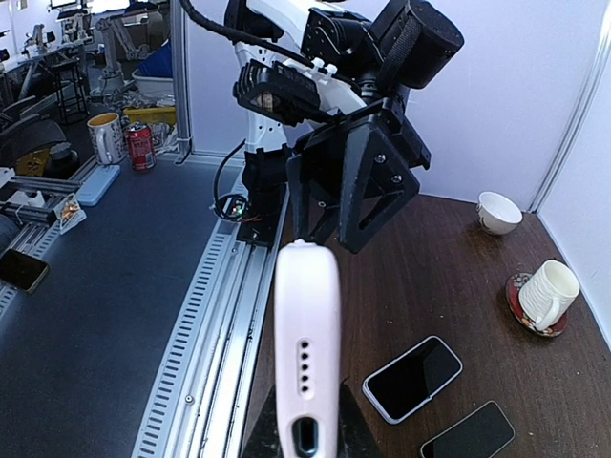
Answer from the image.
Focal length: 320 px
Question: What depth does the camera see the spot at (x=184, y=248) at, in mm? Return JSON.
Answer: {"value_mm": 551}

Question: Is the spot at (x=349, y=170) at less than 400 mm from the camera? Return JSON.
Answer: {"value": true}

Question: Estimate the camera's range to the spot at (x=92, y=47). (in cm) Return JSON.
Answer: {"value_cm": 275}

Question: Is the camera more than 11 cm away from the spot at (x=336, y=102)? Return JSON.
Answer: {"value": true}

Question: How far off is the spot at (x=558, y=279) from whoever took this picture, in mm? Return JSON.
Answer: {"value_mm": 474}

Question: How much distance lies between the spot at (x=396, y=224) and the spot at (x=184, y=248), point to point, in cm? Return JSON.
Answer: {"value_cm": 43}

